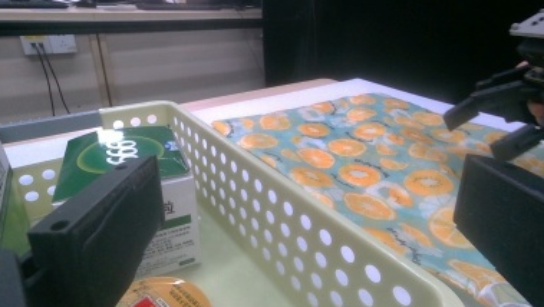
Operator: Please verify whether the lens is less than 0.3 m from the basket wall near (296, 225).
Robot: yes
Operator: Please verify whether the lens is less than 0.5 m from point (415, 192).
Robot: yes
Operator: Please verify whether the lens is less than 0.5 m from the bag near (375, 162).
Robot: yes
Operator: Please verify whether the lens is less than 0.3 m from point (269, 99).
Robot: no
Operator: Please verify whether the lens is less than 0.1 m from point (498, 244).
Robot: yes
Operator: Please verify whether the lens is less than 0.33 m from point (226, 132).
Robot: no
